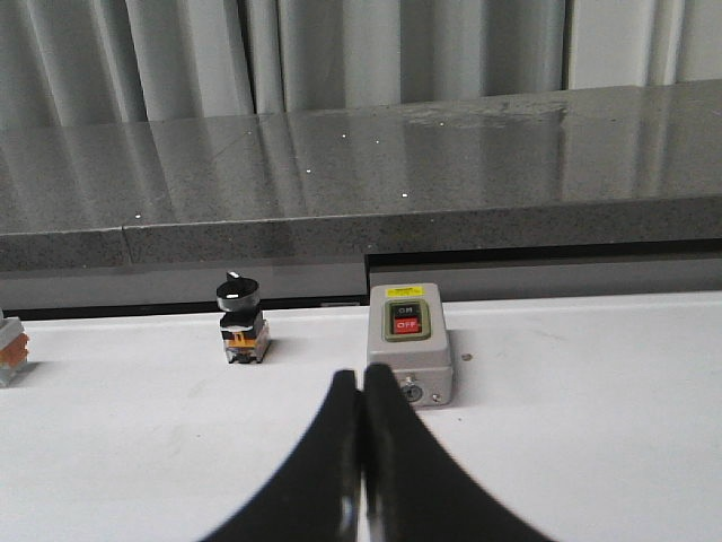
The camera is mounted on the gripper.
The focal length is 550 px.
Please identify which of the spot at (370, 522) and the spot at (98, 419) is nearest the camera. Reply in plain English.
Between the spot at (370, 522) and the spot at (98, 419), the one more in the foreground is the spot at (370, 522).
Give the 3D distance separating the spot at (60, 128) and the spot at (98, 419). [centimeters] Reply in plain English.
The distance of the spot at (60, 128) from the spot at (98, 419) is about 83.6 cm.
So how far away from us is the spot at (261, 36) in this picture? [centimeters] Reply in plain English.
In this image, the depth of the spot at (261, 36) is roughly 100.6 cm.
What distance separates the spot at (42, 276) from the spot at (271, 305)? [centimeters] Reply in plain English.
The distance from the spot at (42, 276) to the spot at (271, 305) is 22.8 cm.
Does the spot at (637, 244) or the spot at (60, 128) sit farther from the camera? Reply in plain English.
Between the spot at (637, 244) and the spot at (60, 128), the greater distance from the camera belongs to the spot at (60, 128).
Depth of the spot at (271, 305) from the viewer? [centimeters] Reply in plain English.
The distance between the camera and the spot at (271, 305) comes out to 55.1 cm.
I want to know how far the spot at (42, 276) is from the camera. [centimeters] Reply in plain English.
The camera is separated from the spot at (42, 276) by 55.4 cm.
